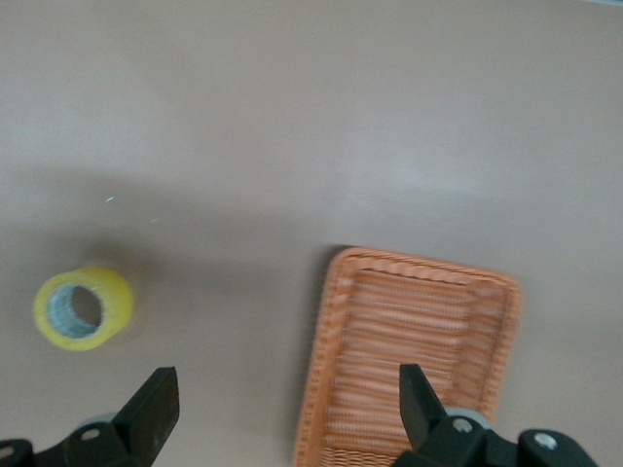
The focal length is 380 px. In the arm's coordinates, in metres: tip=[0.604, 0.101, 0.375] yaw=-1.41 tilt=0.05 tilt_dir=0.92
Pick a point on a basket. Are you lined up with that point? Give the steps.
Basket: pixel (394, 308)
Going straight down, the gripper lands at: (312, 256)
Gap right in the image: about 0.114 m
Gap up in the image: about -0.075 m
Image right, in the arm's axes = (cos(yaw), sin(yaw)) = (cos(-1.41), sin(-1.41)) = (0.160, -0.987)
Image up, in the arm's axes = (-sin(yaw), cos(yaw)) = (0.987, 0.160)
Move = gap right * image right + gap up * image up = 0.114 * (0.160, -0.987) + (-0.075) * (0.987, 0.160) = (-0.056, -0.125) m
New position = tip + move = (0.604, 0.101) + (-0.056, -0.125) = (0.548, -0.024) m
Distance to move = sqrt((-0.056)^2 + (-0.125)^2) = 0.137 m
Lined up (within 0.02 m)? 0.137 >= 0.02, so no
